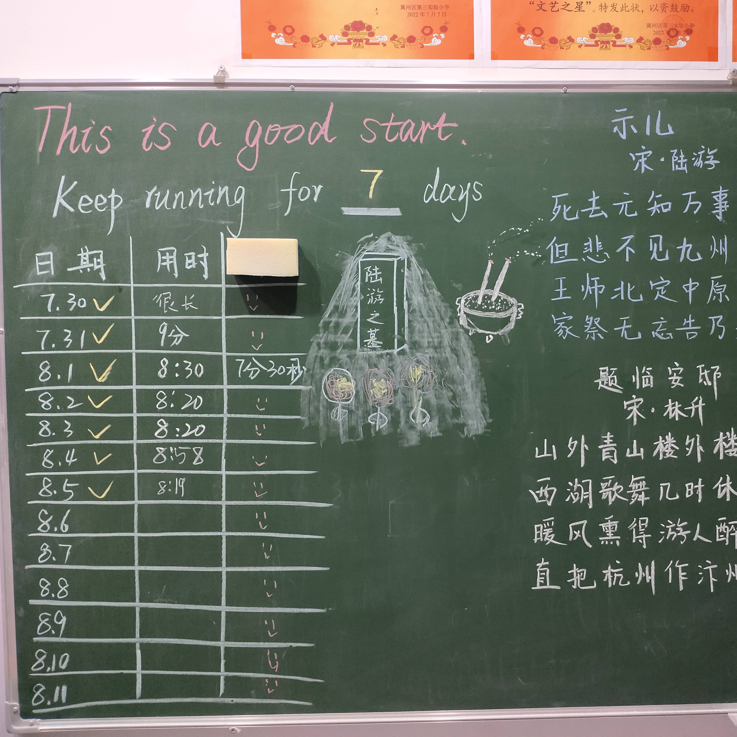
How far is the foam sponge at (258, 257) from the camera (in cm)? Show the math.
Edges: (225, 256), (298, 257)
Real size: about 8.7 cm
Size in the image = sqrt((298 - 225)^2 + (257 - 256)^2) = 73 px
Focal length: about 770 px
Distance = focal length * real size / size in the image = 770 * 8.7 / 73 = 91.8 cm
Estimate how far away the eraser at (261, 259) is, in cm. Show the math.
Edges: (225, 256), (298, 257)
Real size: about 8.7 cm
Size in the image = sqrt((298 - 225)^2 + (257 - 256)^2) = 73 px
Distance = focal length * real size / size in the image = 770 * 8.7 / 73 = 91.8 cm
